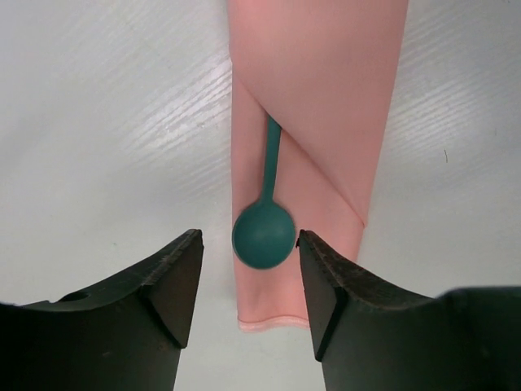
Compared with the fingertips, the teal spoon sits off to the side by 0.6 cm right.
The along-axis distance from the fingertips to the teal spoon works out to 3.2 cm.
